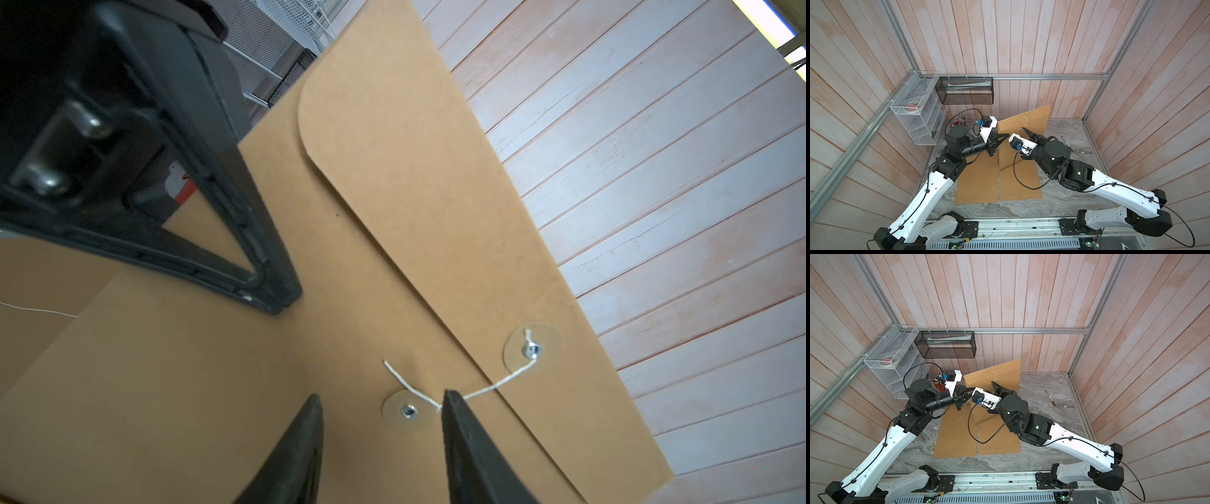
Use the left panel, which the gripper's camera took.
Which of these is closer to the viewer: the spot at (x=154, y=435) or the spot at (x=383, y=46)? the spot at (x=383, y=46)
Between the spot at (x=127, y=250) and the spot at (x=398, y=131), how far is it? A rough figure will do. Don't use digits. nine centimetres
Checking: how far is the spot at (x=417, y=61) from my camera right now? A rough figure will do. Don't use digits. seven centimetres
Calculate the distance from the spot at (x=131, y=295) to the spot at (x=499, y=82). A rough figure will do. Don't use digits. sixty-six centimetres
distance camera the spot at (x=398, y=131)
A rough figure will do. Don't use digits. eight centimetres
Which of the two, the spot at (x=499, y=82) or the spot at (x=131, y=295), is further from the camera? the spot at (x=499, y=82)
